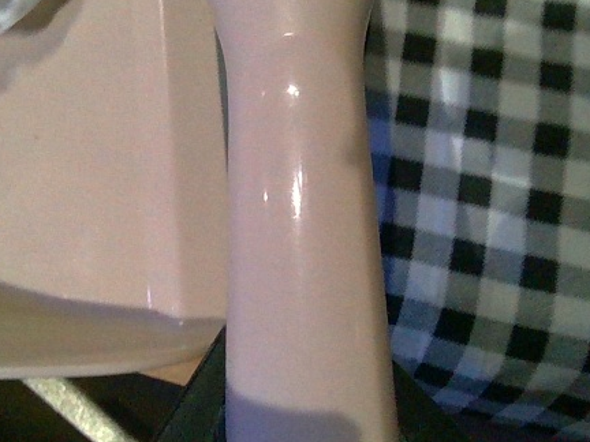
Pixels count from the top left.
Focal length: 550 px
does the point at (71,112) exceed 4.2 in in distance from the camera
Yes.

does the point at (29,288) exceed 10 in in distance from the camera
No.

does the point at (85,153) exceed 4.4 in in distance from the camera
Yes.

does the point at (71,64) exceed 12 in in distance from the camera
No.

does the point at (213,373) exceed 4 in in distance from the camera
No.

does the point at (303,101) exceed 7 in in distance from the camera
No.

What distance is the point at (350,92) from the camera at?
3.4 in.

